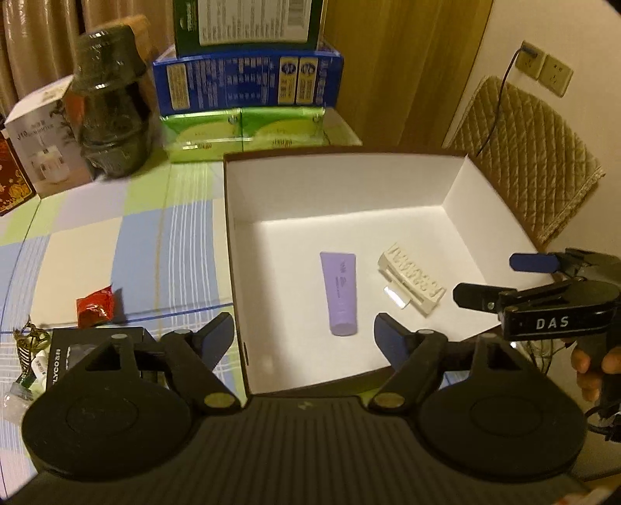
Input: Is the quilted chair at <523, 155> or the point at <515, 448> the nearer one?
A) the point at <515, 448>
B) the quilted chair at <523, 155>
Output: A
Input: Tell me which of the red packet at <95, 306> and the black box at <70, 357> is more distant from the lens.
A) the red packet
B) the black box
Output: A
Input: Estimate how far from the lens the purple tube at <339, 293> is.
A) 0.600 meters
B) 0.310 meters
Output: B
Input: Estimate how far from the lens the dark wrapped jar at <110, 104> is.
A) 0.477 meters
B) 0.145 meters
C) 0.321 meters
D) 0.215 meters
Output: C
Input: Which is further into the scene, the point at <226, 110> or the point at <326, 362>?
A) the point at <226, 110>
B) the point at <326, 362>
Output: A
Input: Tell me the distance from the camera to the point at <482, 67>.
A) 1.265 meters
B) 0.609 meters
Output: B
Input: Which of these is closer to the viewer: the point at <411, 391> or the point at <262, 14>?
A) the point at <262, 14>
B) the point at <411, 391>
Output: B
